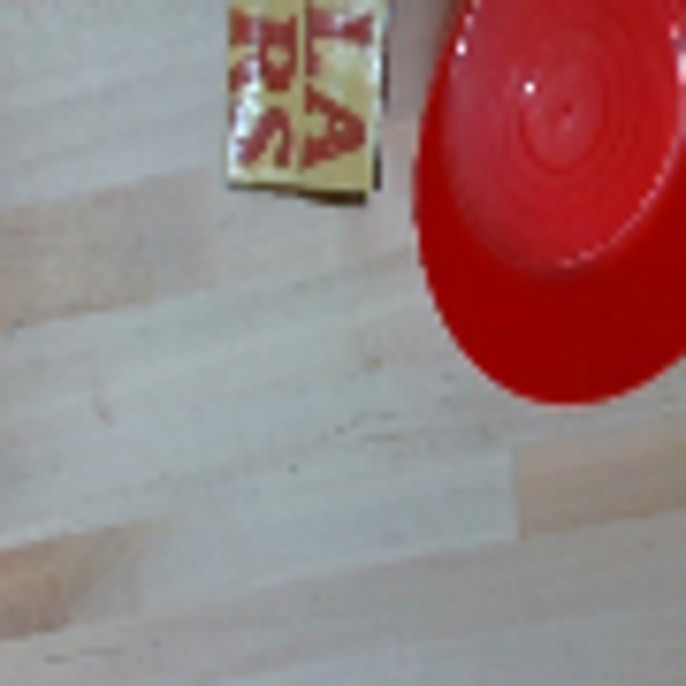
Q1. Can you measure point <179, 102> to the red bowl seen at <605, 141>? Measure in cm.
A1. About 15.2 centimetres

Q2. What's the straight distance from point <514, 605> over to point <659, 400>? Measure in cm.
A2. About 8.9 centimetres

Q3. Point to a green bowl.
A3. Not found

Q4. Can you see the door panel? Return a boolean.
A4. False

